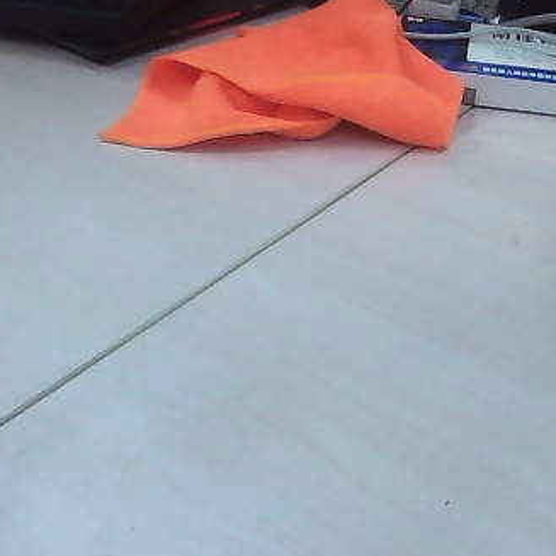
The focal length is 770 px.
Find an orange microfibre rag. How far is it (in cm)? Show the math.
Location: (332, 63)
Edges: (148, 67), (439, 67)
Span in pixels = 439 - 148 = 291 px
Real span ≈ 19.4 cm
Depth = focal length * real span / span in pixels = 770 * 19.4 / 291 = 51.3 cm
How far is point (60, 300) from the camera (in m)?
0.366
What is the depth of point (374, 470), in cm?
30.1
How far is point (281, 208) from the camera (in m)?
0.436
